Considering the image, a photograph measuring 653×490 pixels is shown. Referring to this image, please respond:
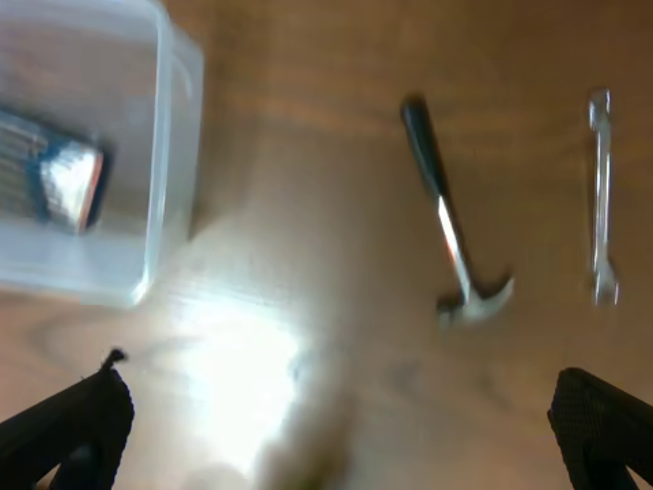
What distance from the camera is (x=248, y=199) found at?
36.7 centimetres

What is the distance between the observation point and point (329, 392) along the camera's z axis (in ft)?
1.315

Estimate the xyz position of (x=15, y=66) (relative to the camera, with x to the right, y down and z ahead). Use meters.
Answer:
(-0.249, -0.143, 0.356)

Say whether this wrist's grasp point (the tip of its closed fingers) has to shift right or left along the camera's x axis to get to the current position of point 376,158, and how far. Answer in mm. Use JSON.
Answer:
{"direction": "right", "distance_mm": 38}

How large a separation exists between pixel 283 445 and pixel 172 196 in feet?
0.822

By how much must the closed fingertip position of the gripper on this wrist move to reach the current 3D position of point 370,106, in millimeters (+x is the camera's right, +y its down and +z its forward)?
(32, -142, 248)

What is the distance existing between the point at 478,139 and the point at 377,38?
10.9 centimetres

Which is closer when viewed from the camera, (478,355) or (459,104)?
(459,104)

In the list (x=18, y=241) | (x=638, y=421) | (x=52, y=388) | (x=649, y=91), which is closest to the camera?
(x=638, y=421)

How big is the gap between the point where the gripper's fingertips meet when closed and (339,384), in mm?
317

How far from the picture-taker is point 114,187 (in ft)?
1.220

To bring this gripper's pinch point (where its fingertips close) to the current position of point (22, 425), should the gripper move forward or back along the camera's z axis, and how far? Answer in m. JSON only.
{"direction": "back", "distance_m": 0.024}

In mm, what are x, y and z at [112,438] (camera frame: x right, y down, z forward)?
(-44, 40, 92)

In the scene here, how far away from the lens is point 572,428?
0.086 m

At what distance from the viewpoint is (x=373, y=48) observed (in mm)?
333

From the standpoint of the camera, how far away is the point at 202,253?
14.97 inches

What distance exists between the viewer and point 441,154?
34.6 centimetres

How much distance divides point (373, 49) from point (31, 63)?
27.2 cm

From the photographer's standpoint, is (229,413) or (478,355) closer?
(478,355)

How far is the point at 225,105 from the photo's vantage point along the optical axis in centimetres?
35.1

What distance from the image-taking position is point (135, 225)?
37.9 centimetres

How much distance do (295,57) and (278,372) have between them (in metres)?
0.267

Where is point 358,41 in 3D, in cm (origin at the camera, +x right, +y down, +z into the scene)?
(2.4, -15.4, 33.2)

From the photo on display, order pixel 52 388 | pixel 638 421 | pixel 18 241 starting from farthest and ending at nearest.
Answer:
pixel 52 388
pixel 18 241
pixel 638 421

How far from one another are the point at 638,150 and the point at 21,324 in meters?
0.549

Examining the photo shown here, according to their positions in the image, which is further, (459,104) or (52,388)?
(52,388)

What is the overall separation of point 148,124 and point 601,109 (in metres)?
0.355
